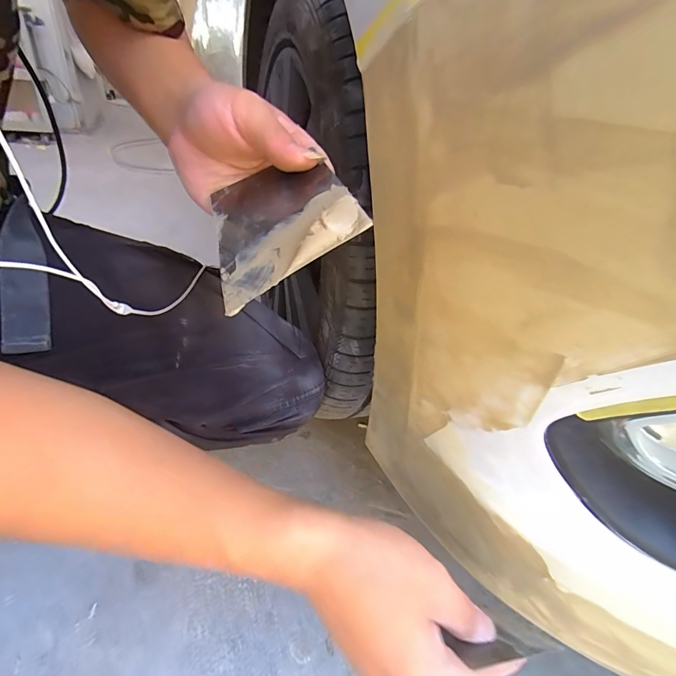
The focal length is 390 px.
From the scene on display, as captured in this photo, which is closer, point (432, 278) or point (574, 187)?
point (574, 187)

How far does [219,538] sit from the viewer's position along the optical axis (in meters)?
0.20

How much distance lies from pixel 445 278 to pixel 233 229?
0.432ft

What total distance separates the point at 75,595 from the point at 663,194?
605 mm

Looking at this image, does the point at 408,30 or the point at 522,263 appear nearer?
the point at 522,263

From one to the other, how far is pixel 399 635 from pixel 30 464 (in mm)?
202

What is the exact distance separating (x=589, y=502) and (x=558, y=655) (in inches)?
13.47

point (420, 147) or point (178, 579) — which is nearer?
point (420, 147)

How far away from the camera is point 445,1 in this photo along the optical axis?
0.21 metres

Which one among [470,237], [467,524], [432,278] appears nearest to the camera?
[470,237]

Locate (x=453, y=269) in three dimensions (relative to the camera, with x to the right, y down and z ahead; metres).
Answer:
(0.071, -0.042, 0.241)

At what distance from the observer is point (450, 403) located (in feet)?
0.90

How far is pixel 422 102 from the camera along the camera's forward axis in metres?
0.24

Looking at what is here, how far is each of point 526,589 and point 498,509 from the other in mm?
66

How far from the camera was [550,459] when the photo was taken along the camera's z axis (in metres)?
0.23

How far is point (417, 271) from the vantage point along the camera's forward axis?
0.884ft

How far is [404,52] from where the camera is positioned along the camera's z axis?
247 mm

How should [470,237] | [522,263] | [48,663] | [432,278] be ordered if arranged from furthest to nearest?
1. [48,663]
2. [432,278]
3. [470,237]
4. [522,263]

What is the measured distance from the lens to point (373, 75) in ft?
0.91

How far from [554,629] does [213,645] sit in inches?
12.96

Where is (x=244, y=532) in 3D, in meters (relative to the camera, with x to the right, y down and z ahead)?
(-0.049, 0.103, 0.206)

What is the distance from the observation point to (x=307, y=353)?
0.43 metres

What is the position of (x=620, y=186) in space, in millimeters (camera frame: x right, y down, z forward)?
(119, -64, 165)
